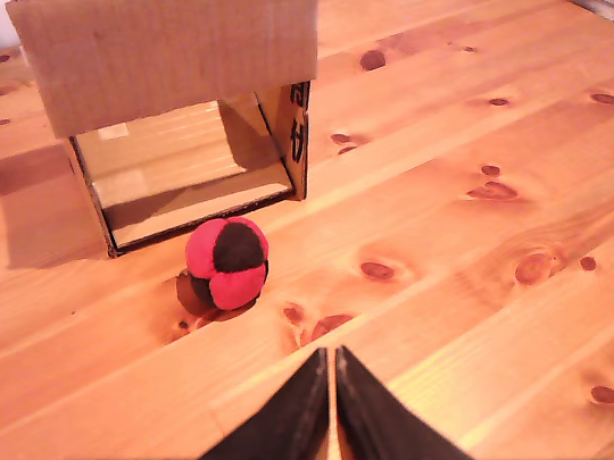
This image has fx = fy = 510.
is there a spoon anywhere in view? no, i don't see a spoon.
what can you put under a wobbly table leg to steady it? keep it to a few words a folded piece of paper
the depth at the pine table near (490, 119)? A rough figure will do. Approx. 481 mm
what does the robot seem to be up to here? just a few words picking up a small ball
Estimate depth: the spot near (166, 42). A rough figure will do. Approx. 272 mm
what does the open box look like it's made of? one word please cardboard
